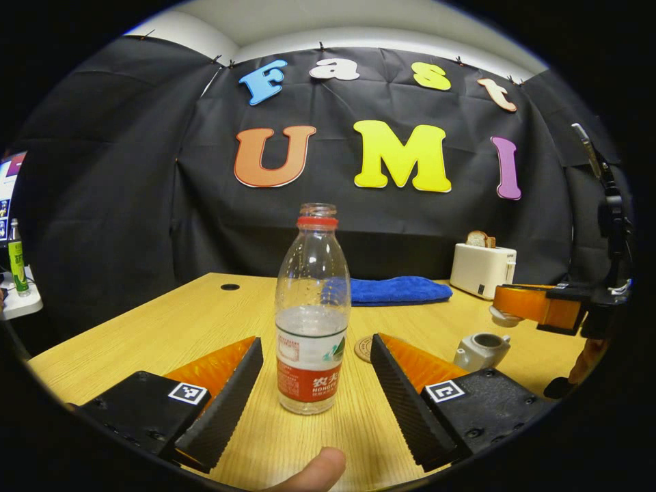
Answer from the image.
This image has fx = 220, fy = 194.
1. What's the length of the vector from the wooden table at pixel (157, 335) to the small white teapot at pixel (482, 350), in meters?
Around 0.419 meters
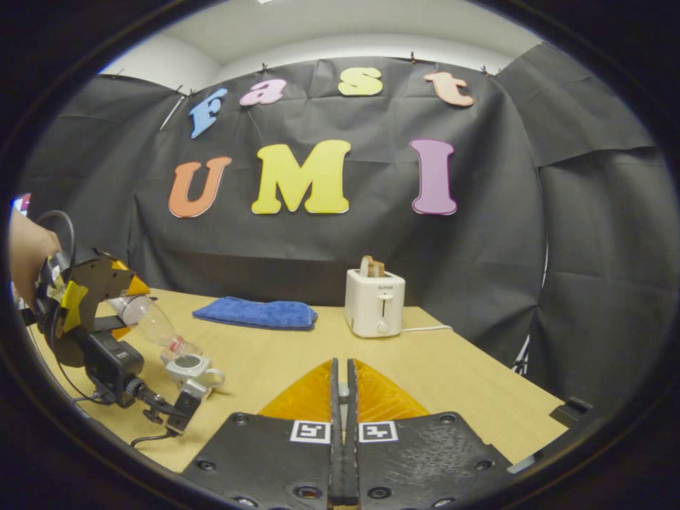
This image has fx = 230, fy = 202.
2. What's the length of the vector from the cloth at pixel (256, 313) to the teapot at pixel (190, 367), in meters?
Around 0.370 meters
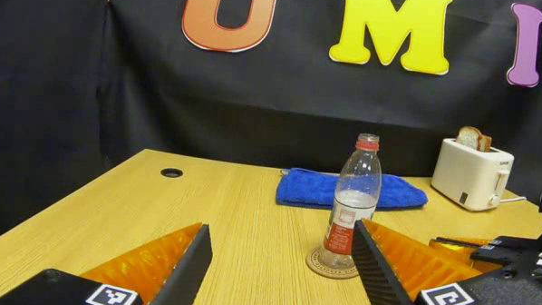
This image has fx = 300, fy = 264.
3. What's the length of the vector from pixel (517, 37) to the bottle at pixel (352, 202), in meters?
Around 0.811 meters
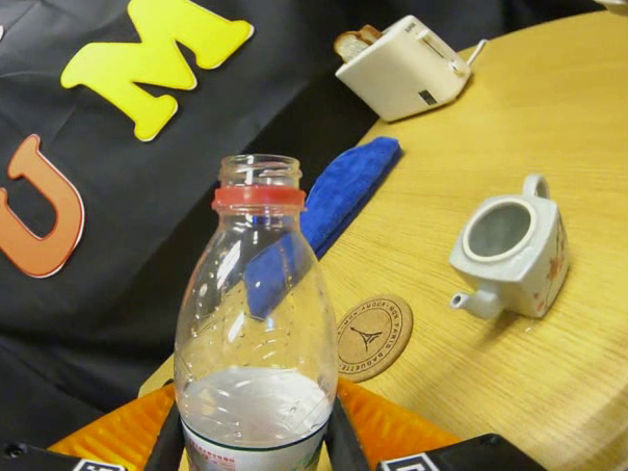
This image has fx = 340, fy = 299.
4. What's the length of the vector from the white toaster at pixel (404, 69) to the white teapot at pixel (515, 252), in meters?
Around 0.403 meters
